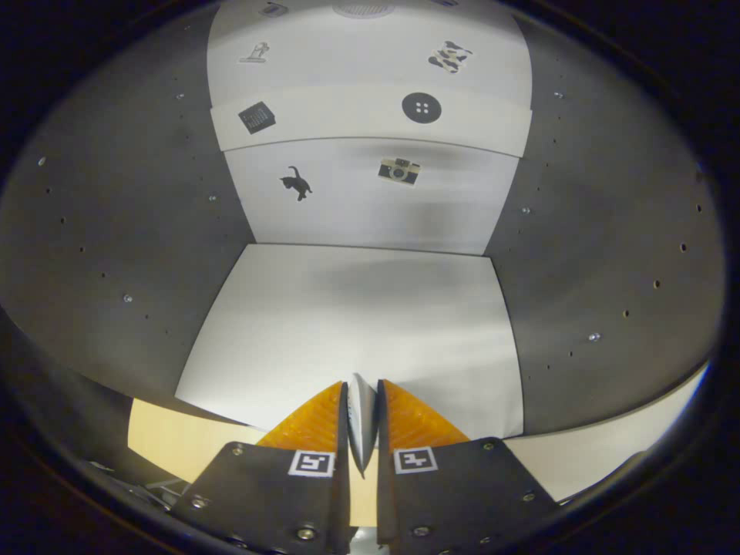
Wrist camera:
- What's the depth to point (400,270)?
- 30.3 cm
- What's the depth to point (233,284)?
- 28.4 cm
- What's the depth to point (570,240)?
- 15.1 cm
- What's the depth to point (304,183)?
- 27.6 cm
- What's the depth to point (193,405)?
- 17.8 cm
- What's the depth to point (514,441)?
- 16.0 cm
